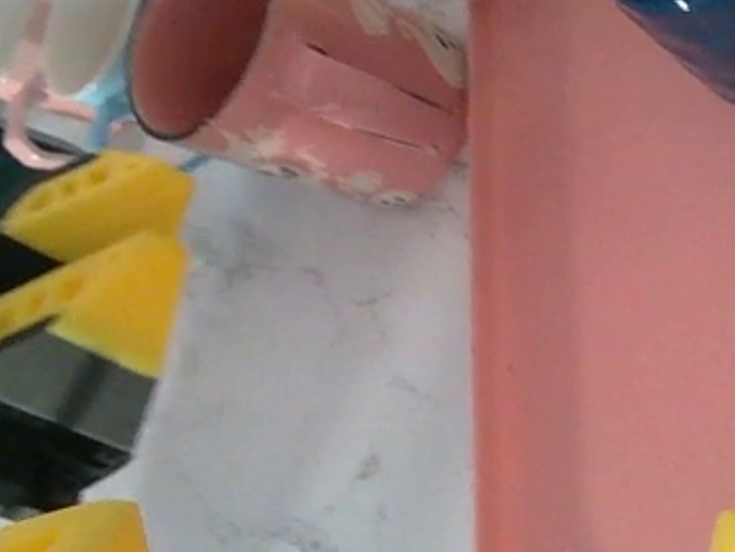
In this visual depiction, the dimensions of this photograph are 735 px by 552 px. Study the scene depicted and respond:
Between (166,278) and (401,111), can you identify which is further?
(401,111)

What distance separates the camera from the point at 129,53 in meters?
0.352

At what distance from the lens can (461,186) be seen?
1.238ft

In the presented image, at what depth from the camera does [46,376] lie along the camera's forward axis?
0.261 metres

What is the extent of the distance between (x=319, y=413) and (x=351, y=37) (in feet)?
0.579

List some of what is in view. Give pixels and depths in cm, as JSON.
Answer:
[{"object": "pink mug", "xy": [289, 67], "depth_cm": 29.9}]

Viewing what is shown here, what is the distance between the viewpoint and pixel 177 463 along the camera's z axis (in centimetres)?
48.3

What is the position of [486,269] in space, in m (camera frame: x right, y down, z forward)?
(0.047, -0.003, 0.350)

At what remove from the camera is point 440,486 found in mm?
359

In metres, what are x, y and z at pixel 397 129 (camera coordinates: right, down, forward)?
(0.012, -0.057, 0.344)

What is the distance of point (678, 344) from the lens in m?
0.296

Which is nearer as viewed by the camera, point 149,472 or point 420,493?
point 420,493

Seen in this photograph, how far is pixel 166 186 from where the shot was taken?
0.290 meters

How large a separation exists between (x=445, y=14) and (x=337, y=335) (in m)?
0.154

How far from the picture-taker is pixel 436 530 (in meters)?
0.358

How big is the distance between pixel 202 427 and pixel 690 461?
0.264 metres

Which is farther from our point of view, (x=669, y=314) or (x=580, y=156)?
(x=580, y=156)

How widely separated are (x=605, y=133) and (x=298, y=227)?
17.3 cm
